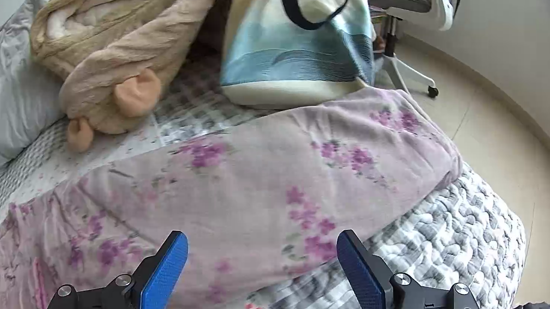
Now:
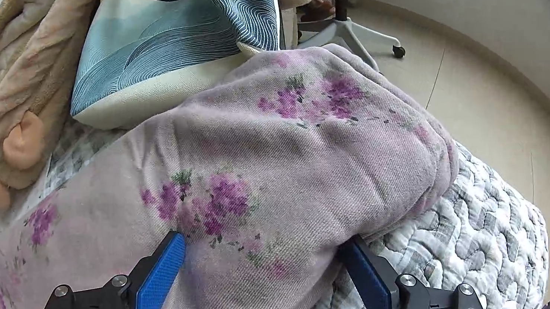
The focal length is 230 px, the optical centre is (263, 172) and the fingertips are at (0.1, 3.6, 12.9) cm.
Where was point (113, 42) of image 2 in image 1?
[258, 43]
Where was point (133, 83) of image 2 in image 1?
[280, 79]
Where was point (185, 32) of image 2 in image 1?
[314, 55]
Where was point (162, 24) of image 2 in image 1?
[296, 43]
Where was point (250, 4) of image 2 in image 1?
[359, 50]
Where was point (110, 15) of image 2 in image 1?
[256, 20]
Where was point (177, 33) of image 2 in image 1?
[309, 54]
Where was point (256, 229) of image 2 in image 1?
[380, 173]
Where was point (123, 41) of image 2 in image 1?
[266, 45]
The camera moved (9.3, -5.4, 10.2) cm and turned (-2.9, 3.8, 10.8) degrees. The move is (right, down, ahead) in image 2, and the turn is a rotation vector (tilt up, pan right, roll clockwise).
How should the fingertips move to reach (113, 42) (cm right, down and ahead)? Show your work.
Match in image 1: (258, 43)
Lens distortion: too large to triangulate
Depth ≈ 16.9 cm
Right of the camera ≈ -15.2 cm
Down from the camera ≈ -13.2 cm
Offset = (right, down, depth) − fingertips = (-15.2, -13.2, 16.9) − (0.1, 3.6, 12.9) = (-15.3, -16.8, 4.0) cm
Between the fingers? no
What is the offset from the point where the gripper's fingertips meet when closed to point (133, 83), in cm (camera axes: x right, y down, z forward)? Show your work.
Match in image 1: (280, 79)
Lens distortion: too large to triangulate
Depth ≈ 16.3 cm
Right of the camera ≈ -11.1 cm
Down from the camera ≈ -7.6 cm
Offset = (right, down, depth) − fingertips = (-11.1, -7.6, 16.3) − (0.1, 3.6, 12.9) = (-11.2, -11.2, 3.4) cm
Between the fingers? no
